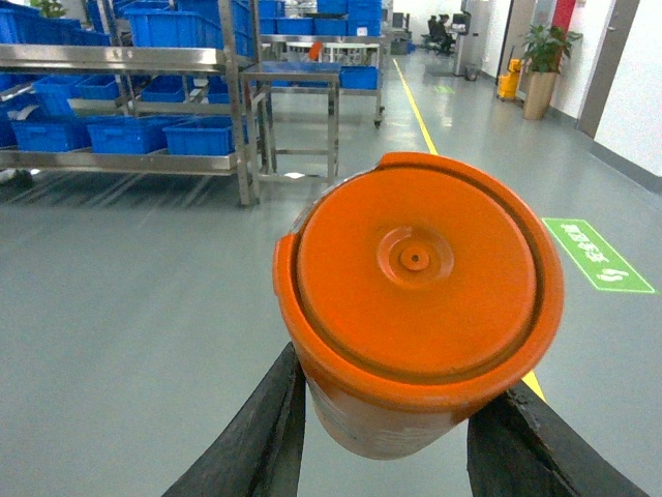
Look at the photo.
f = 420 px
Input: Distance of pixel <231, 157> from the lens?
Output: 2256 millimetres
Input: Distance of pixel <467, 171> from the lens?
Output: 74 millimetres
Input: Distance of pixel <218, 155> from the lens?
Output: 2221 millimetres
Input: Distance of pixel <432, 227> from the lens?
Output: 68 millimetres
